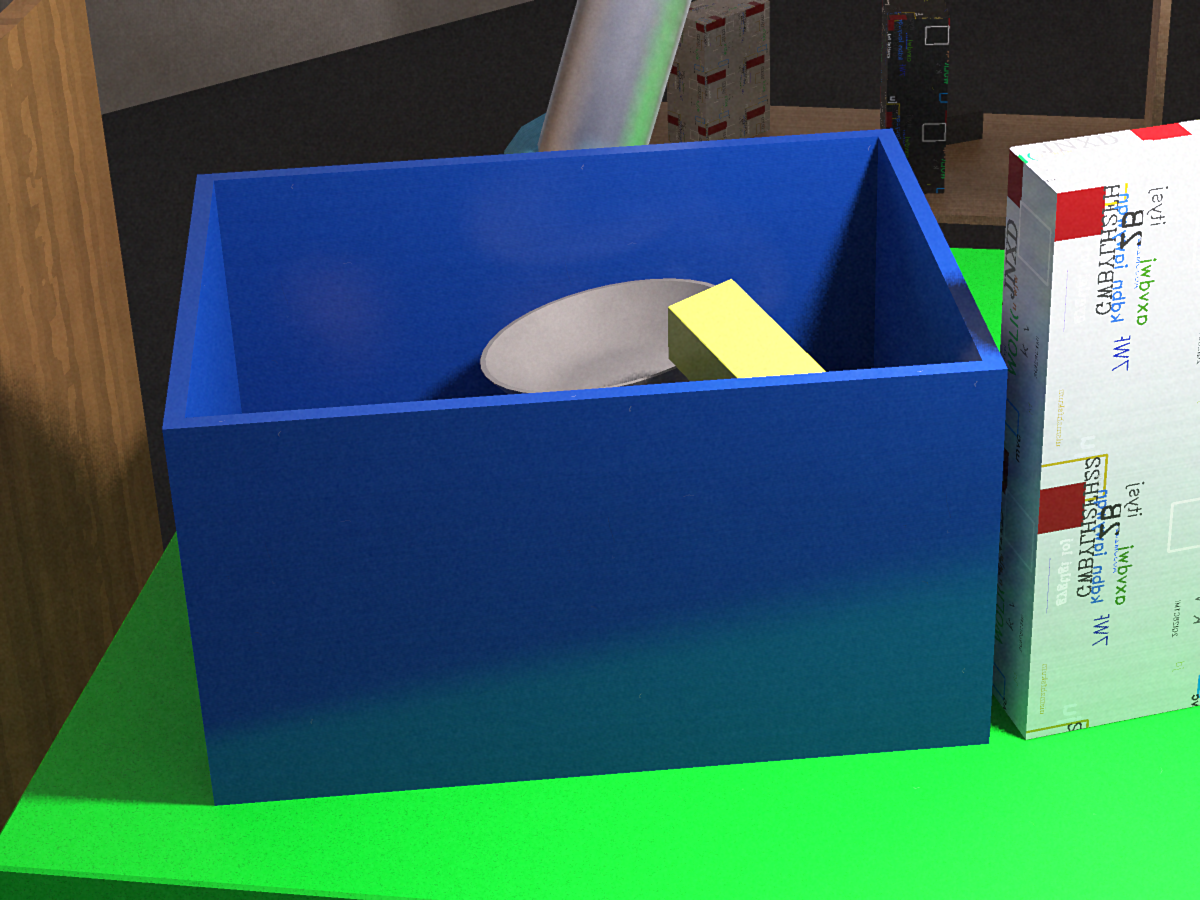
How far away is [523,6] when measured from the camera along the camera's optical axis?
411.6 cm

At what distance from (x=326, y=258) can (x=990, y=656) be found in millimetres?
453

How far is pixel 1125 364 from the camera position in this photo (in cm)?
122.1

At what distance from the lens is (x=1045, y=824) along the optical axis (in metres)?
1.257

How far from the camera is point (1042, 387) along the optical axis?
4.000 ft

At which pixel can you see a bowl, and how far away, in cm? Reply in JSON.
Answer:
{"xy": [591, 340], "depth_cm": 145.8}

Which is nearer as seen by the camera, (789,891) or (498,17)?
(789,891)

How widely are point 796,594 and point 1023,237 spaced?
208 millimetres

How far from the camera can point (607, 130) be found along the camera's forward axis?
5.138 feet

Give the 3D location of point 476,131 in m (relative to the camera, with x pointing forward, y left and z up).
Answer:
(3.665, 0.178, 0.460)

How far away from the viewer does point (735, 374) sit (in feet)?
4.215

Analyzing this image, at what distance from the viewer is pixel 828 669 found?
1.285 meters

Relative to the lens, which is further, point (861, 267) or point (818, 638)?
point (861, 267)

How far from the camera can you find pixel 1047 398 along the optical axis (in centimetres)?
121.8

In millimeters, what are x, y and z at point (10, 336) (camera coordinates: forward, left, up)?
(1757, 408, 79)

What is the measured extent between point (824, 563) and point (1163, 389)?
0.185m

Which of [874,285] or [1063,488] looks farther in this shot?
[874,285]

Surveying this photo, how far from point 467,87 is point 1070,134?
1279mm
